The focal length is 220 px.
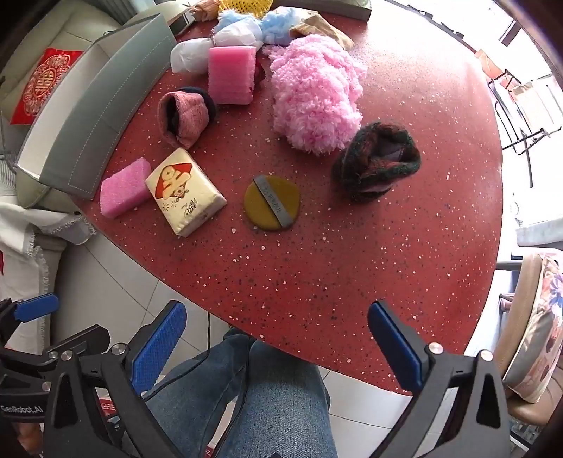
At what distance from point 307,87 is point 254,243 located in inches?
5.31

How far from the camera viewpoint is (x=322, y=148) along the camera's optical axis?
16.2 centimetres

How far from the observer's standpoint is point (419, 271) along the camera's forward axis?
0.170 meters

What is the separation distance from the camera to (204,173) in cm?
19.4

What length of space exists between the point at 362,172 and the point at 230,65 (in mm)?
161

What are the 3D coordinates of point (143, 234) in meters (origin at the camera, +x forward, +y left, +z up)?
(0.192, 0.136, 0.006)

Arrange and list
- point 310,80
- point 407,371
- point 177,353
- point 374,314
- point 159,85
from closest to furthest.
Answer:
point 407,371, point 374,314, point 310,80, point 159,85, point 177,353

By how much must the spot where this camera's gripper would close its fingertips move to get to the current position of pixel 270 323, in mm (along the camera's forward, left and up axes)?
(45, 6, -34)

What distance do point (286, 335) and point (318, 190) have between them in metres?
0.129

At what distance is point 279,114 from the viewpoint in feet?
0.518

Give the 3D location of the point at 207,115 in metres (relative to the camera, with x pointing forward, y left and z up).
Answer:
(0.181, 0.068, 0.123)

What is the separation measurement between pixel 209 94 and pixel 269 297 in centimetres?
21.0

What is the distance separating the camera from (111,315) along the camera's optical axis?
81.1cm

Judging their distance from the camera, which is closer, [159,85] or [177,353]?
[159,85]

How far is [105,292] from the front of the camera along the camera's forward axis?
826 millimetres

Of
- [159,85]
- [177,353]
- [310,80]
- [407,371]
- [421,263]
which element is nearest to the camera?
[407,371]

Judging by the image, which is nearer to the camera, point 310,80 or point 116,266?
point 310,80

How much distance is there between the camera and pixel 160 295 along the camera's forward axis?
0.811 meters

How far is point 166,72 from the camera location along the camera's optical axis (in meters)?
0.222

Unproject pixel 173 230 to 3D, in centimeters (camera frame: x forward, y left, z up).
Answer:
(17.2, 8.9, 0.9)

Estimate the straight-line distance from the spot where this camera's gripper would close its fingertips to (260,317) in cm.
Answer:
5.7

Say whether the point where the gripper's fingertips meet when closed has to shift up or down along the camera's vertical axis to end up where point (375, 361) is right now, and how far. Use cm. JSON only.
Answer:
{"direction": "down", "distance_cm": 7.6}

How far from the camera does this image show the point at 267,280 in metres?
0.179

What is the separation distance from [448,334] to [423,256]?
9.5 centimetres

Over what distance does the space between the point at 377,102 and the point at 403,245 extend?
16.3 cm

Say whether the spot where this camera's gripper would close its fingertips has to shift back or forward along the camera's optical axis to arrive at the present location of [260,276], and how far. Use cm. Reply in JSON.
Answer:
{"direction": "forward", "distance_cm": 5.1}

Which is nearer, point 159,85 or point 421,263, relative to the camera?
point 421,263
